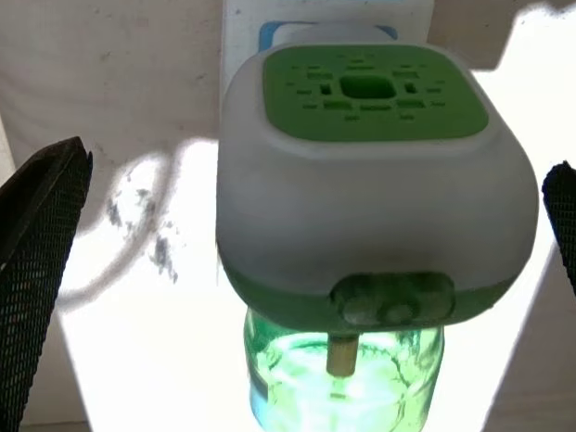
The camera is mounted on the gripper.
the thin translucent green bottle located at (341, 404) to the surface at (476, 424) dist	212 mm
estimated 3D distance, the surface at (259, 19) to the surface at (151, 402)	204 mm
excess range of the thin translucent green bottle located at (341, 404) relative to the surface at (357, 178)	28 mm
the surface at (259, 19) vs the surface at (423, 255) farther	The surface at (259, 19)
